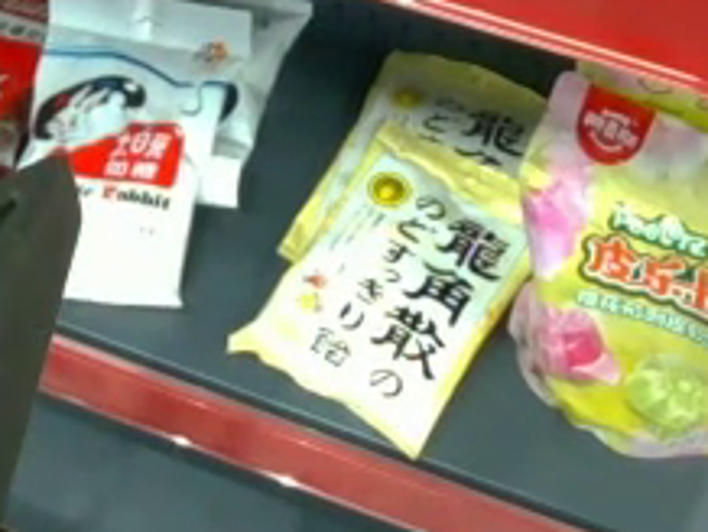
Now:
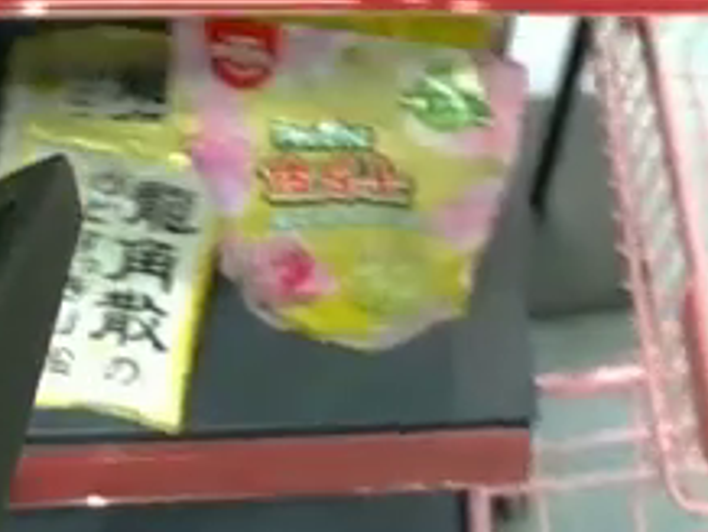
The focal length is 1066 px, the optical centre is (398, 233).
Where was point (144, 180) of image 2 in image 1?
[466, 216]
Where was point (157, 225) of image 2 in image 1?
[464, 261]
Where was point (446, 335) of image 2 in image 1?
[703, 469]
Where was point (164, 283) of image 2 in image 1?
[451, 317]
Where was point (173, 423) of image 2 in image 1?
[415, 448]
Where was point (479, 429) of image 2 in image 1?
out of view
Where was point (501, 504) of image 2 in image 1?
out of view
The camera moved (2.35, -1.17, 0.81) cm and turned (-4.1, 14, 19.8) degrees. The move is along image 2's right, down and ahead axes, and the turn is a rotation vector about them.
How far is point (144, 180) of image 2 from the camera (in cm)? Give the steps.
In image 1: (466, 216)
Lens distortion: small
Without the rotation = (466, 216) rotated by (4.1, -14, -19.8) degrees = (185, 163)
Disparity in x = 185 - 144 = 41 px
Pixels from centre = 185 - 398 = -213 px
Depth = (focal length × move right - pixels from centre × move ahead) / disparity = (1066 × 2.35 - (-213) × 0.81) / 41 = (2505.1 - (-172.53)) / 41 = 2677.63 / 41 = 65.3 cm
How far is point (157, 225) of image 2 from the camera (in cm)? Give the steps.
In image 1: (464, 261)
Lens distortion: small
Without the rotation = (464, 261) rotated by (4.1, -14, -19.8) degrees = (199, 207)
Disparity in x = 199 - 157 = 42 px
Pixels from centre = 199 - 398 = -199 px
Depth = (focal length × move right - pixels from centre × move ahead) / disparity = (1066 × 2.35 - (-199) × 0.81) / 42 = (2505.1 - (-161.19)) / 42 = 2666.29 / 42 = 63.5 cm
